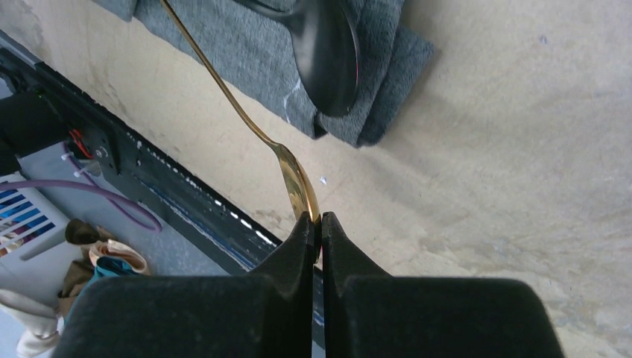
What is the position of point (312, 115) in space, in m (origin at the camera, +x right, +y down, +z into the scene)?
(-0.004, -0.032, 0.151)

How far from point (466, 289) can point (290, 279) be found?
0.048 m

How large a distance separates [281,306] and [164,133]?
0.299 meters

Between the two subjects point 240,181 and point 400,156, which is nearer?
point 400,156

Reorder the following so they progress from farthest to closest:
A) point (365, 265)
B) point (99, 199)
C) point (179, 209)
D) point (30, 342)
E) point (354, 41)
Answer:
point (30, 342) > point (99, 199) > point (179, 209) > point (354, 41) > point (365, 265)

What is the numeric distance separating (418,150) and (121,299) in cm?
15.6

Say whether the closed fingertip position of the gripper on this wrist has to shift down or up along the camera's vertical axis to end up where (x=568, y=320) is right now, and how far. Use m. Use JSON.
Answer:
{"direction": "down", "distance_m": 0.060}

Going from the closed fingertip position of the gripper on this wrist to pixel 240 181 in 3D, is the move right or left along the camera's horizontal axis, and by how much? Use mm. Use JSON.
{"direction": "left", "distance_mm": 68}

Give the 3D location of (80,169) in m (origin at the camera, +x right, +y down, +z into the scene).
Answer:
(-0.345, -0.021, 0.458)

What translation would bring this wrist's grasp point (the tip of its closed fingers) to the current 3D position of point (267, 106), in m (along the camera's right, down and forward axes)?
(-0.029, -0.059, 0.030)

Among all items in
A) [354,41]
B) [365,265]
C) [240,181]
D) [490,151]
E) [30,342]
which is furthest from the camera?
[30,342]

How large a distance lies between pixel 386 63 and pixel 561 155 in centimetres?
8.2

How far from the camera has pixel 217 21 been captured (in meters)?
0.165

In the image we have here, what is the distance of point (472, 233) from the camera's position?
0.584ft

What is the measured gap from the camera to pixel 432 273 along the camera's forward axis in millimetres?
212

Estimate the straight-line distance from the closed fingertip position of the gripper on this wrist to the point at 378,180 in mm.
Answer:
59

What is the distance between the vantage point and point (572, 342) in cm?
18.2

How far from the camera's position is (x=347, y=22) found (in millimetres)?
112

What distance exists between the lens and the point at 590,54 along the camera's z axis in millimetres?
111

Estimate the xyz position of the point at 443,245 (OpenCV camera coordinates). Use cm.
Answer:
(7.3, 3.6, 19.4)

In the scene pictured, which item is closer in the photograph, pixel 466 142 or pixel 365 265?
pixel 365 265

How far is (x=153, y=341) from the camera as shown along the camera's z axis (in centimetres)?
3.0

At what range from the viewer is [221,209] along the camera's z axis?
1.028ft

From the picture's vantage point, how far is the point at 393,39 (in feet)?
0.424

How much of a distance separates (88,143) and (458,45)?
42.1 cm

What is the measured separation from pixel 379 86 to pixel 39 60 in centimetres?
43.4
